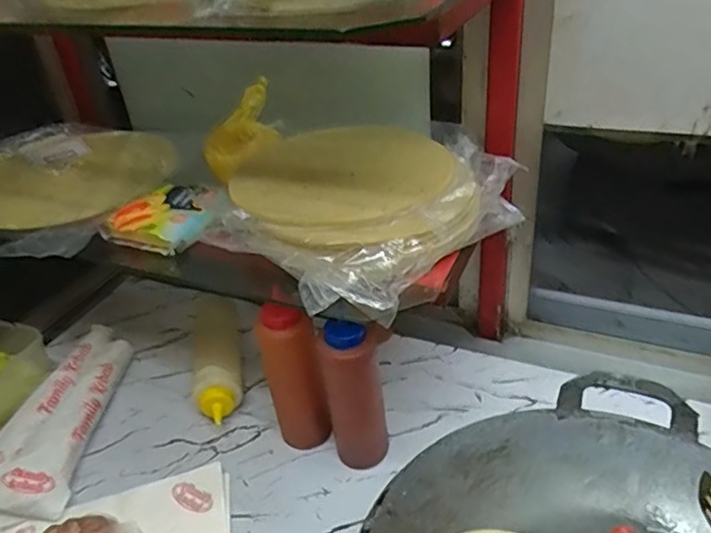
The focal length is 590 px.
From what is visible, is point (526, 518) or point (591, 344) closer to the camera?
point (526, 518)

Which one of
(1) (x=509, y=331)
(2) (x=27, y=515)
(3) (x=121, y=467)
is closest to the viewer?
(2) (x=27, y=515)

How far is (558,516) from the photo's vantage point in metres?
0.453

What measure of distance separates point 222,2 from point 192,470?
0.504 m

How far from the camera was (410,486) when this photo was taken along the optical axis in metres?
0.471

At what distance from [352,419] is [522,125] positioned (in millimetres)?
362

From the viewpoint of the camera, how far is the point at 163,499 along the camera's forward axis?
64.5 cm

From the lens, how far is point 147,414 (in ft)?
2.483

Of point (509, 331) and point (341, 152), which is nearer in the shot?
point (341, 152)

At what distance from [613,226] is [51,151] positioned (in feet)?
4.168

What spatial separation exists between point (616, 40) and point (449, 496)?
0.440 metres

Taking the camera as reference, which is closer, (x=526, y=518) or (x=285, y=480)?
(x=526, y=518)

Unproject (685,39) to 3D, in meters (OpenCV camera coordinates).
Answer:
(0.297, -0.204, 0.534)

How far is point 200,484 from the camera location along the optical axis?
652mm

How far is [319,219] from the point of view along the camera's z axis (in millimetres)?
509

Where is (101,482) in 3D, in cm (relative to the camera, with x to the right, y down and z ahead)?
(-28.9, 24.6, 67.7)

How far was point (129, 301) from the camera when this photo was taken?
3.128 ft

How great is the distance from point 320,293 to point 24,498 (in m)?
0.423

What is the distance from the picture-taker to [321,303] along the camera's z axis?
1.562 feet

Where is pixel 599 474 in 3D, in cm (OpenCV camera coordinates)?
(19.4, 16.5, 47.2)

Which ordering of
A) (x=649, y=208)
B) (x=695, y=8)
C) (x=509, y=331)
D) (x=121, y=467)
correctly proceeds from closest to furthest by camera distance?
(x=695, y=8) → (x=121, y=467) → (x=509, y=331) → (x=649, y=208)

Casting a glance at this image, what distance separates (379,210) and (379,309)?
3.80 inches

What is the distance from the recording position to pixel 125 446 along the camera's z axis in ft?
2.358
